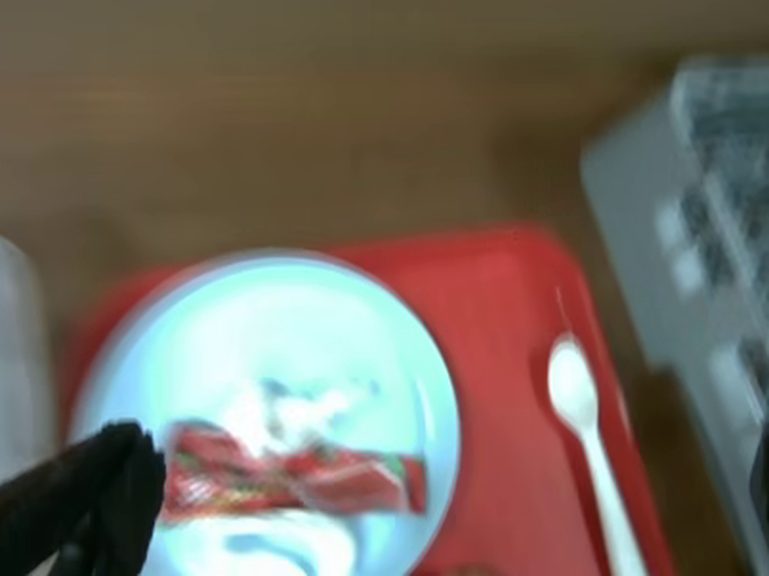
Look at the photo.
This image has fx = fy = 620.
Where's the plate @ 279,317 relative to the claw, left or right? Left
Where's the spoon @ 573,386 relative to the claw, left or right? Right
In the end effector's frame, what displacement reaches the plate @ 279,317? Left by 10 centimetres, then down by 13 centimetres, then forward by 23 centimetres
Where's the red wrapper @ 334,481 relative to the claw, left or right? Left
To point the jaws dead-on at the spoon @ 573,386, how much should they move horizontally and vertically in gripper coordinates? Right by 7 centimetres, then down by 19 centimetres
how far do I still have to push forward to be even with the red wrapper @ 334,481 About 17 centimetres
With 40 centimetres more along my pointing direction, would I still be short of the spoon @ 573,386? No
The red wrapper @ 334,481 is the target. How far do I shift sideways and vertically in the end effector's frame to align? Left by 7 centimetres, then down by 20 centimetres
